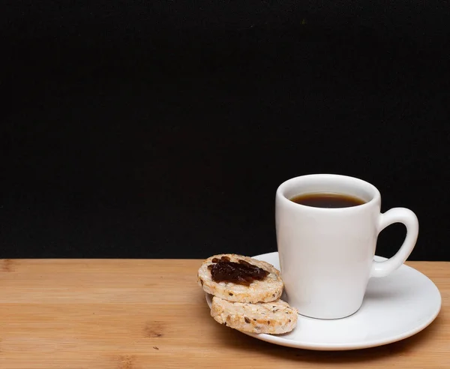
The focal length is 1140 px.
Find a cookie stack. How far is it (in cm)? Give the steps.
Position in the image: (246, 294)
Edge pixels: (203, 262), (293, 328)
Span in the image = sqrt((293 - 203)^2 + (328 - 262)^2) = 112 px
Physical span ≈ 7.0 cm
Distance from the camera = focal length * physical span / span in the image = 1140 * 7.0 / 112 = 71.2 cm
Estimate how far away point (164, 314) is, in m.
0.757
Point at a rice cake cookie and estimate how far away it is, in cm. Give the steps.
Position in the image: (255, 316)
Edge pixels: (211, 311), (296, 320)
Span in the image = sqrt((296 - 211)^2 + (320 - 311)^2) = 85 px
Physical span ≈ 5.3 cm
Distance from the camera = focal length * physical span / span in the image = 1140 * 5.3 / 85 = 71.1 cm
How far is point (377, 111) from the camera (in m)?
0.938
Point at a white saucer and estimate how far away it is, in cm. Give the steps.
Position in the image: (373, 319)
Edge pixels: (249, 335), (440, 299)
Span in the image = sqrt((440 - 249)^2 + (335 - 299)^2) = 194 px
Physical span ≈ 12.4 cm
Distance from the camera = focal length * physical span / span in the image = 1140 * 12.4 / 194 = 72.9 cm
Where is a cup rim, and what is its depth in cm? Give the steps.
Position in the image: (328, 175)
Edge pixels: (277, 190), (380, 194)
Span in the image = sqrt((380 - 277)^2 + (194 - 190)^2) = 103 px
Physical span ≈ 6.6 cm
Distance from the camera = focal length * physical span / span in the image = 1140 * 6.6 / 103 = 73.0 cm
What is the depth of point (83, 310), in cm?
75.9
